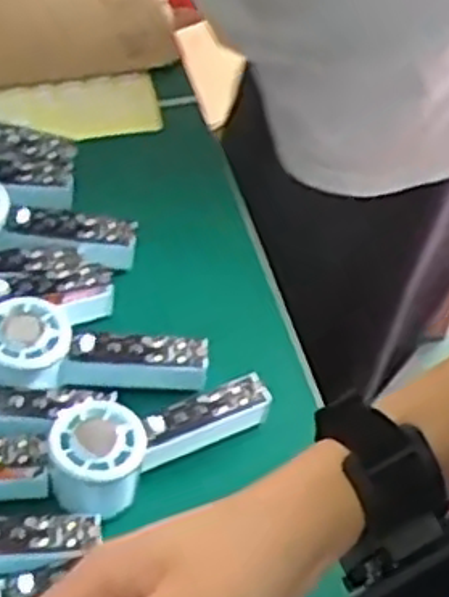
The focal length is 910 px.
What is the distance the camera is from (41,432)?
0.567 m

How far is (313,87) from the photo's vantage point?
0.787 meters

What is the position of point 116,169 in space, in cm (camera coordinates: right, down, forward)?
(-9.0, -10.6, 78.2)

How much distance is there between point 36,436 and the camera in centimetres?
56.1

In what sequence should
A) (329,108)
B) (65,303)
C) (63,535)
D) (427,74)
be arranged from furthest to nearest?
(329,108) → (427,74) → (65,303) → (63,535)

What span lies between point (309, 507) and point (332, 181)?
49.9 cm

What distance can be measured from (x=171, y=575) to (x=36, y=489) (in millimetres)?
283

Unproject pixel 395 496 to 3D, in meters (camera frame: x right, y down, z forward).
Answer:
(0.063, 0.073, 0.328)

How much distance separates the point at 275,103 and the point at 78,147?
21.6 centimetres

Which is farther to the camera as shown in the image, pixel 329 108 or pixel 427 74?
pixel 329 108

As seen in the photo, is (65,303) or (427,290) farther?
(427,290)

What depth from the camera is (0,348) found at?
578mm

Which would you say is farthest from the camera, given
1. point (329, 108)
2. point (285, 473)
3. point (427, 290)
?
point (427, 290)

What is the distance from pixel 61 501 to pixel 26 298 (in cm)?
13.5

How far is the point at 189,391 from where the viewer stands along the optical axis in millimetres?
624

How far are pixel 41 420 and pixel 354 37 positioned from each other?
36.8 centimetres

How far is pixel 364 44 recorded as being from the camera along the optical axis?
707 mm

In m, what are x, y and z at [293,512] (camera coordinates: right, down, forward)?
(0.024, 0.076, 0.313)

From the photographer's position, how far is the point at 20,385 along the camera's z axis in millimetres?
577

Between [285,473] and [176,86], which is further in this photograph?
[176,86]

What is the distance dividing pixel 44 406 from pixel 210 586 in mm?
302

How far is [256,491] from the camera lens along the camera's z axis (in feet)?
1.069

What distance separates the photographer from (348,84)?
2.458 ft
